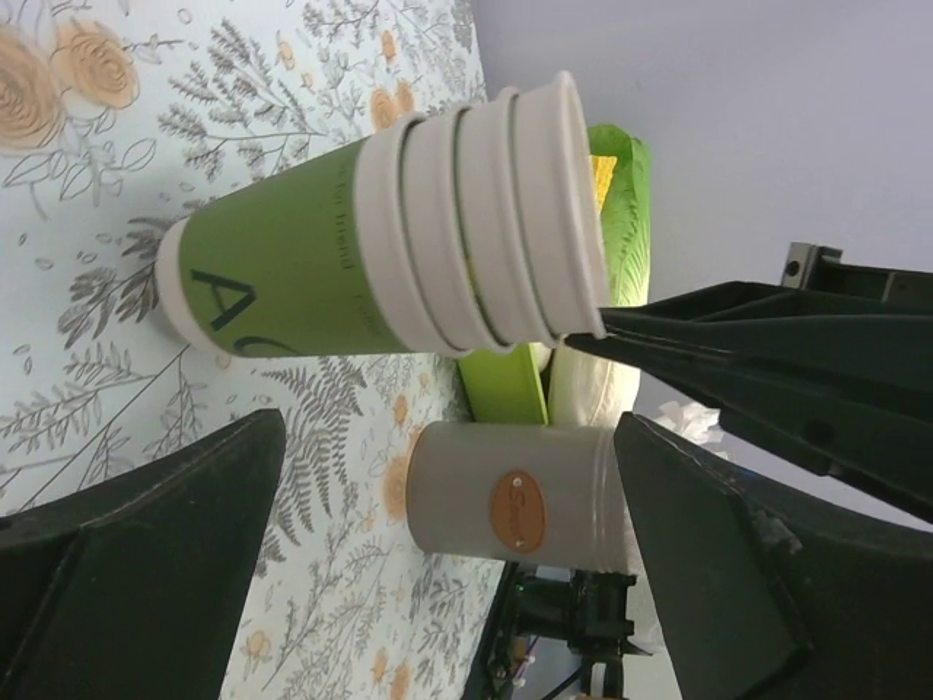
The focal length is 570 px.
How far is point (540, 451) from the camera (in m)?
0.402
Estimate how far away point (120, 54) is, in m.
0.218
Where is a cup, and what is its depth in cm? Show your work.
Position in the image: (529, 495)
Edges: (516, 560), (522, 426)
Apparent span = √((522 − 516)² + (560 − 426)²) = 134 px
Real span ≈ 9.5 cm
Depth = focal length × real span ÷ apparent span = 570 × 9.5 ÷ 134 = 40.4 cm
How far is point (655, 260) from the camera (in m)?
0.685
